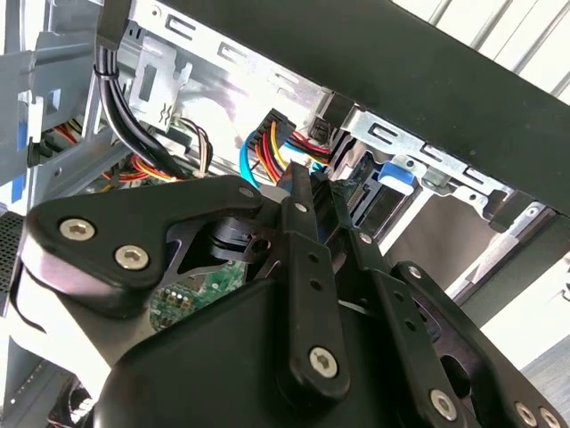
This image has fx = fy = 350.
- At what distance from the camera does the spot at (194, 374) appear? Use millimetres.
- Roughly 59 mm.
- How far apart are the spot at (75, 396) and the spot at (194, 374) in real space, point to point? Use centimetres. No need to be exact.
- 39 cm
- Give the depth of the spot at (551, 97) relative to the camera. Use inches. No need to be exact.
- 5 in.
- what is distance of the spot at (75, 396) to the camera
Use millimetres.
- 351 mm or so.
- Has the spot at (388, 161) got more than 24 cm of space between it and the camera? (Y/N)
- N
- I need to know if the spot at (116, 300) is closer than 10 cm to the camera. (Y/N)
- Y
